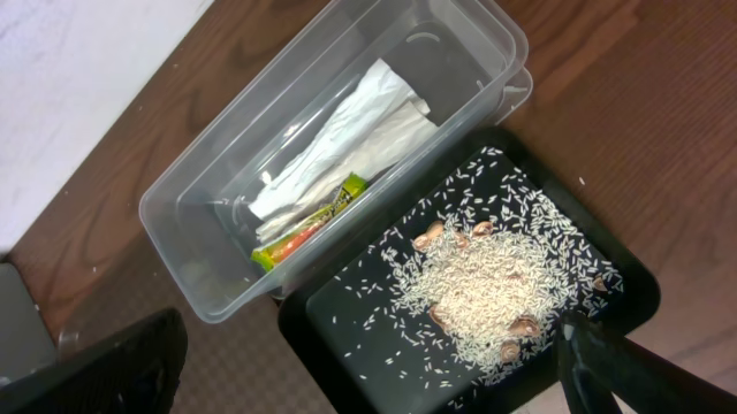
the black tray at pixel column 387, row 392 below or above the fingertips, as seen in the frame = below
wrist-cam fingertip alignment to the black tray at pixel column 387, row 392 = 2 cm to the right; 24 cm down
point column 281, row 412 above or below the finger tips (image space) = below
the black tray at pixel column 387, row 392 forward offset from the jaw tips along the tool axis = 18 cm
